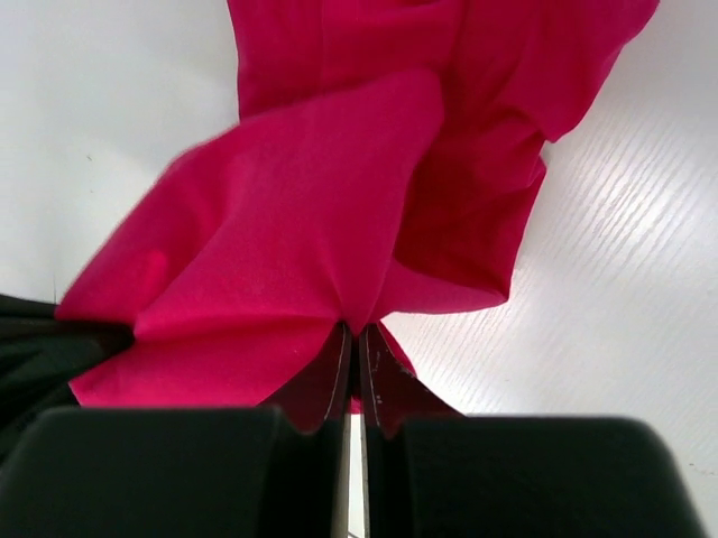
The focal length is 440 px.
Operator: Tell me if the surface at <94, 386> is nearer to the camera than 410 mm.
Robot: Yep.
Operator: Which object has the greater depth, the surface at <440, 213> or the surface at <102, 128>? Use a full sentence.
Robot: Depth comparison of the surface at <440, 213> and the surface at <102, 128>: the farther is the surface at <102, 128>.
Operator: What's the distance from my viewpoint to the surface at <535, 120> in millimetres? Use a full sentence.
Robot: The surface at <535, 120> appears at a camera distance of 249 mm.
Operator: i need the depth for the surface at <678, 95>
(in millimetres) Use a full sentence.
Robot: Relative to the camera, the surface at <678, 95> sits at a depth of 247 mm.
Operator: Between the surface at <440, 213> and the surface at <678, 95>, how far is it in millimetres? Use a full sentence.
Robot: Between the surface at <678, 95> and the surface at <440, 213>, the distance is 149 mm.
